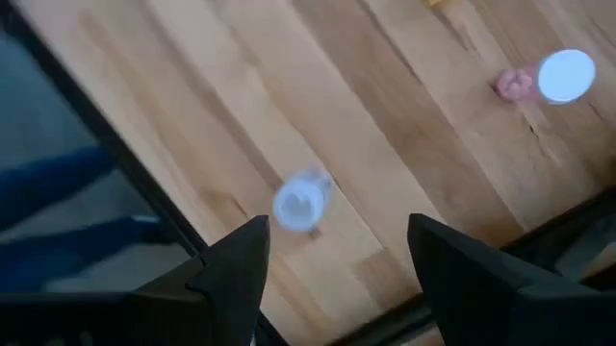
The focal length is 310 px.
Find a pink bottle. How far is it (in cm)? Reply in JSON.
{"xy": [554, 81], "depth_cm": 16.2}
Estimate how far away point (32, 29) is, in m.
0.264
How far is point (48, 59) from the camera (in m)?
0.267
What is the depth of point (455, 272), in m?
0.076
